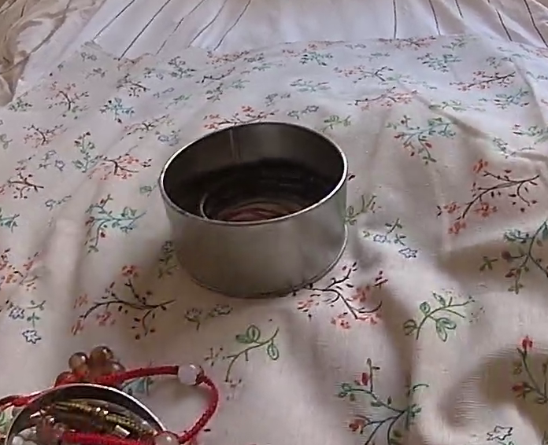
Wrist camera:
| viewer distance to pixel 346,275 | 25.0 cm |
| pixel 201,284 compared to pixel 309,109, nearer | pixel 201,284 |
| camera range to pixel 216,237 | 22.5 cm |
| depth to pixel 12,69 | 62.1 cm |
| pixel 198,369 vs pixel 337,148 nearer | pixel 198,369 |
